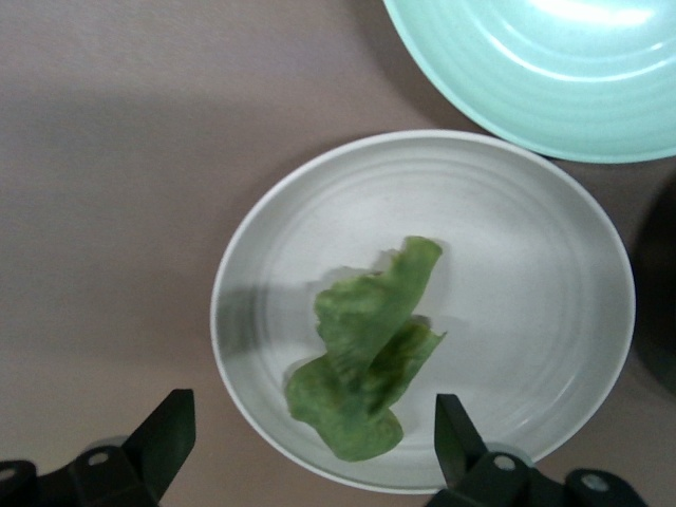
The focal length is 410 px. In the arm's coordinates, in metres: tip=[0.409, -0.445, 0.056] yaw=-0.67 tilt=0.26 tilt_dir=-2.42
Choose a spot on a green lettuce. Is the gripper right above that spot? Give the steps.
Green lettuce: at (341, 393)
Spot straight below the gripper: (326, 337)
Offset right in the image ~ 0.009 m
Offset up in the image ~ -0.010 m
Image right, in the arm's axes = (cos(yaw), sin(yaw)) = (cos(-0.67), sin(-0.67)) = (0.784, -0.621)
Image up, in the arm's axes = (-sin(yaw), cos(yaw)) = (0.621, 0.784)
Move = offset right * image right + offset up * image up = 0.009 * (0.784, -0.621) + (-0.010) * (0.621, 0.784) = (0.001, -0.013) m
Target = tip + move = (0.409, -0.445) + (0.001, -0.013) = (0.410, -0.458) m
Distance to move = sqrt(0.001**2 + (-0.013)**2) = 0.013 m
Lined up (within 0.02 m)? 0.013 < 0.02, so yes
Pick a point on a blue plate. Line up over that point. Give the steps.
Blue plate: at (568, 79)
Spot straight below the gripper: (326, 337)
Offset right in the image ~ 0.103 m
Offset up in the image ~ 0.124 m
Image right, in the arm's axes = (cos(yaw), sin(yaw)) = (cos(-0.67), sin(-0.67)) = (0.784, -0.621)
Image up, in the arm's axes = (-sin(yaw), cos(yaw)) = (0.621, 0.784)
Move = offset right * image right + offset up * image up = 0.103 * (0.784, -0.621) + 0.124 * (0.621, 0.784) = (0.158, 0.033) m
Target = tip + move = (0.409, -0.445) + (0.158, 0.033) = (0.567, -0.412) m
Distance to move = sqrt(0.158**2 + 0.033**2) = 0.161 m
Lined up already (within 0.02 m)? 0.161 >= 0.02, so no
